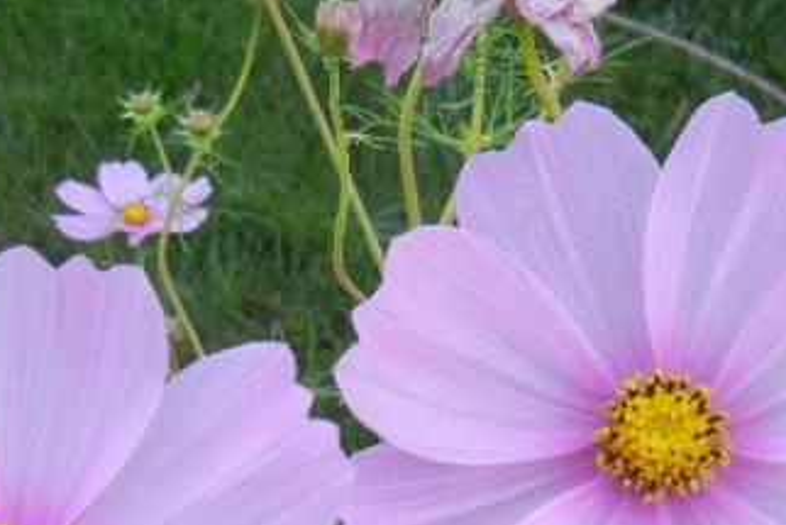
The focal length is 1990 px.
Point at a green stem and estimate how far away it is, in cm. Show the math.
Pixel: (342, 184)
Opposite edges: (335, 59), (352, 296)
Apparent size = √((352 - 335)² + (296 - 59)²) = 238 px
Real size ≈ 2.8 cm
Depth = focal length · real size / apparent size = 1990 · 2.8 / 238 = 23.4 cm
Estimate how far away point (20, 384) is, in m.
0.200
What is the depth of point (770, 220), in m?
0.202
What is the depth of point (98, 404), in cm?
19.6
